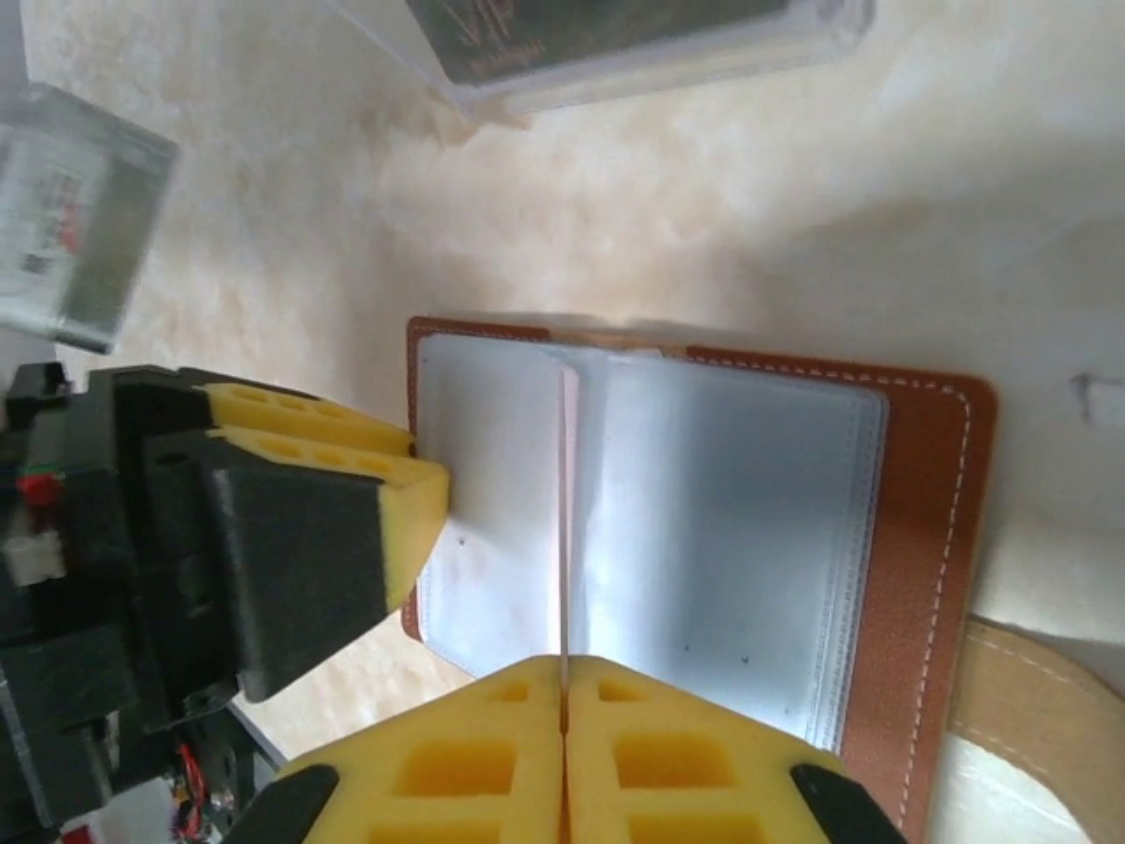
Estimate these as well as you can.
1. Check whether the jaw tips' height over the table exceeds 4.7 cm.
yep
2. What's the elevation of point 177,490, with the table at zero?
8.3 cm
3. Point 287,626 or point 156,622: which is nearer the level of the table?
point 287,626
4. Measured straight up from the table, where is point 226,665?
7.3 cm
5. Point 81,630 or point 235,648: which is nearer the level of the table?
point 235,648
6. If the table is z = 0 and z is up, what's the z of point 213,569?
7.6 cm
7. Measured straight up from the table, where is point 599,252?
0.0 cm
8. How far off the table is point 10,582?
11.1 cm
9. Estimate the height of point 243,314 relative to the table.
0.0 cm
